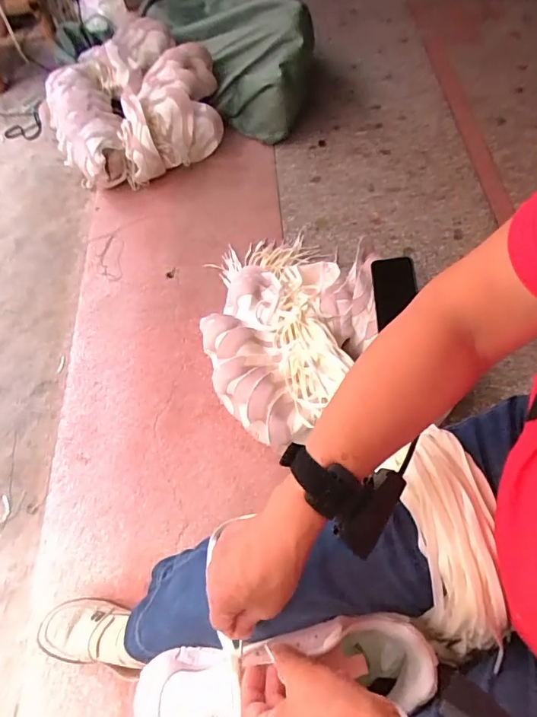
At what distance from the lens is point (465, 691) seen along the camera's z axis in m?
0.285

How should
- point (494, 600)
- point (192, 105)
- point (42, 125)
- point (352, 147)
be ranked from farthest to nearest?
point (42, 125) → point (352, 147) → point (192, 105) → point (494, 600)

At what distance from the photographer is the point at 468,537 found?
366 millimetres

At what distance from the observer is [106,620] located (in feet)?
2.266

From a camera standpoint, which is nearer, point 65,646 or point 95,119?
point 65,646

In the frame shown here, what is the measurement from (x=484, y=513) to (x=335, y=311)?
0.520 meters

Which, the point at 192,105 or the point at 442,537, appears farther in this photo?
the point at 192,105

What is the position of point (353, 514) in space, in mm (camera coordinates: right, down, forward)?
(65, 119, 342)

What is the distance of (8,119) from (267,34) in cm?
91.8

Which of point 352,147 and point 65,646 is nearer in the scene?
point 65,646

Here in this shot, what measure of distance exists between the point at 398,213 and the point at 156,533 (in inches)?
36.93

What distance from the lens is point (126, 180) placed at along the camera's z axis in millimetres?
1241

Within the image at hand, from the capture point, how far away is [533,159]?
122.0 cm

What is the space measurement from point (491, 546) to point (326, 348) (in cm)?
44.8

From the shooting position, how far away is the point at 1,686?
0.738 meters

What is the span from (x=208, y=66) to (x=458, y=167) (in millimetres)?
737

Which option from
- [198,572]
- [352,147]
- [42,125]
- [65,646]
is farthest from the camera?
[42,125]

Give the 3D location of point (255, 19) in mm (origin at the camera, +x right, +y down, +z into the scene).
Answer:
(-39, -987, 1307)

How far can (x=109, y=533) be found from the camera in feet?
2.724

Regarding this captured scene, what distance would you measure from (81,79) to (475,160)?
3.778ft

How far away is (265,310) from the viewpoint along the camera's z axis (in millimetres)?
890

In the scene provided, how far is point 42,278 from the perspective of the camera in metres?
1.159

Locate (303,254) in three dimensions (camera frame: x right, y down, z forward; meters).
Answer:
(0.085, -0.254, 1.096)
